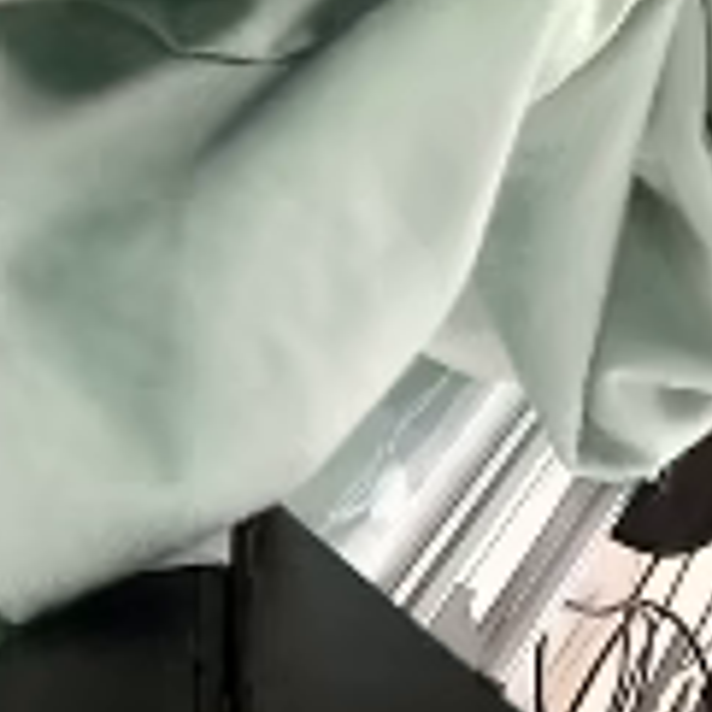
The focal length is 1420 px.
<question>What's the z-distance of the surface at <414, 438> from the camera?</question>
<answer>0.380 meters.</answer>
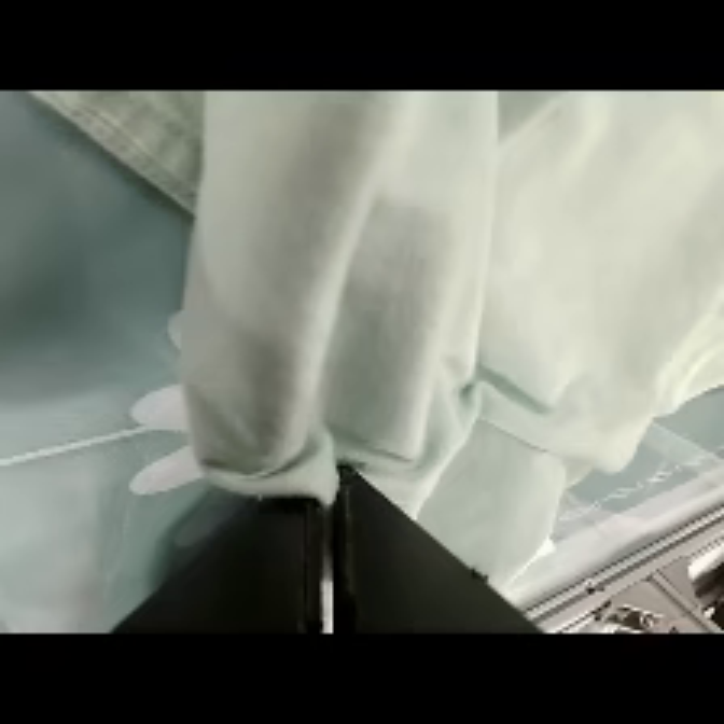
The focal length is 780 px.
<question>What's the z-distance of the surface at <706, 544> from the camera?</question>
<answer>0.494 meters.</answer>
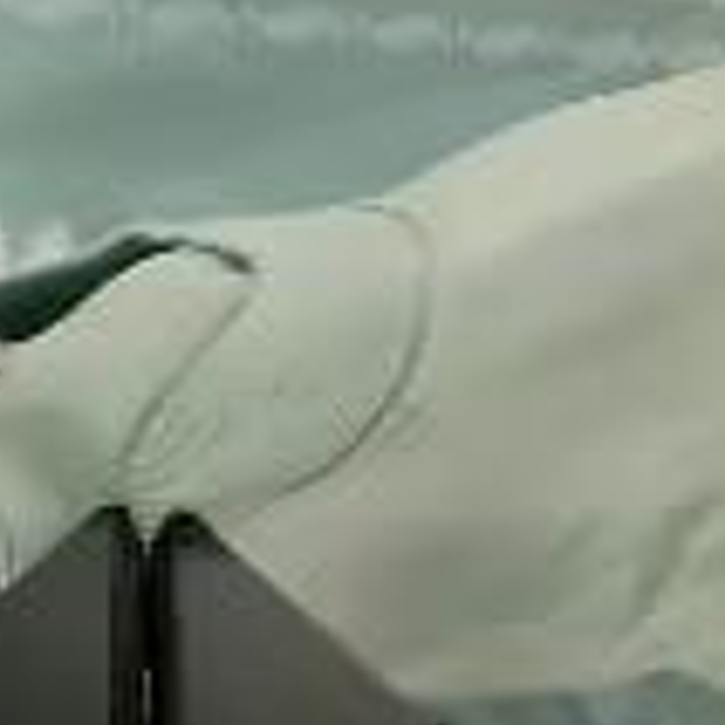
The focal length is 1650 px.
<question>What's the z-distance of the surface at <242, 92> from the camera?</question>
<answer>0.448 meters.</answer>
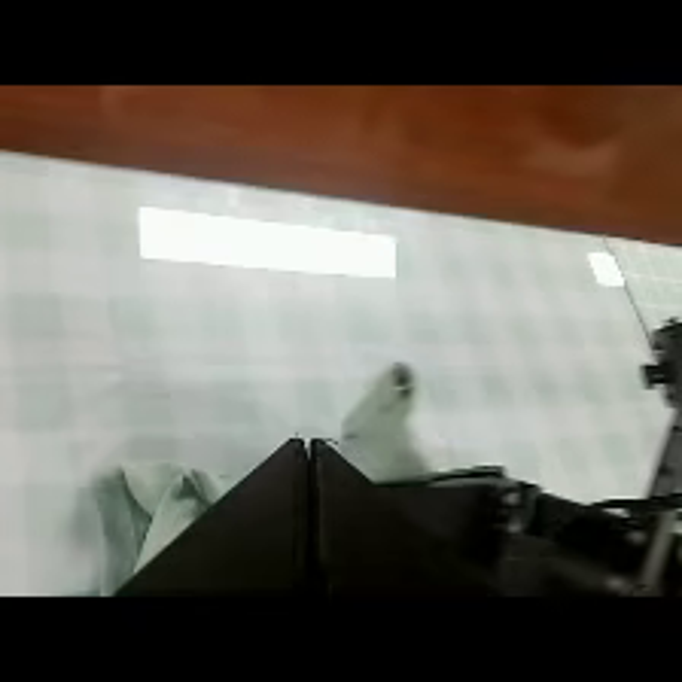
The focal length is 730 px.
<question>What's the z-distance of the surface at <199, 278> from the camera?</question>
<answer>0.644 meters.</answer>
